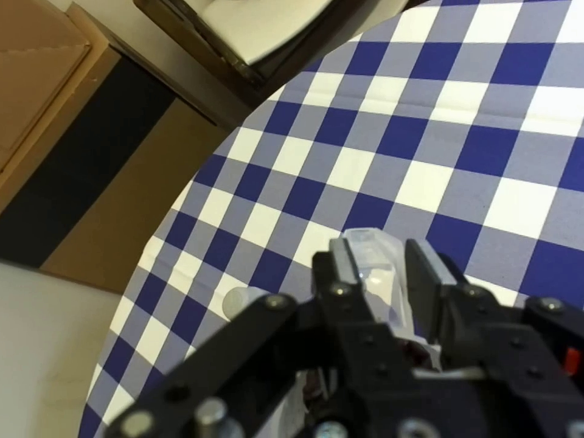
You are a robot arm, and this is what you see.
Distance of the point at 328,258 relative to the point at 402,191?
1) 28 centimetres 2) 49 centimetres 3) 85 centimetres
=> 1)
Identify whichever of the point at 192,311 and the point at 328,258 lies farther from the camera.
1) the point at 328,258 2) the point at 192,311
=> 2)
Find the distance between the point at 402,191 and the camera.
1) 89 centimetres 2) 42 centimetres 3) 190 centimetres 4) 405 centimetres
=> 2)
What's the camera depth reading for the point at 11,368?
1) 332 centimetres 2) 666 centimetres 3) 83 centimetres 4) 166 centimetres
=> 3)
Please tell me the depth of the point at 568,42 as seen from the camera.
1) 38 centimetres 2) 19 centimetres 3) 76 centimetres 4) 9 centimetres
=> 1)
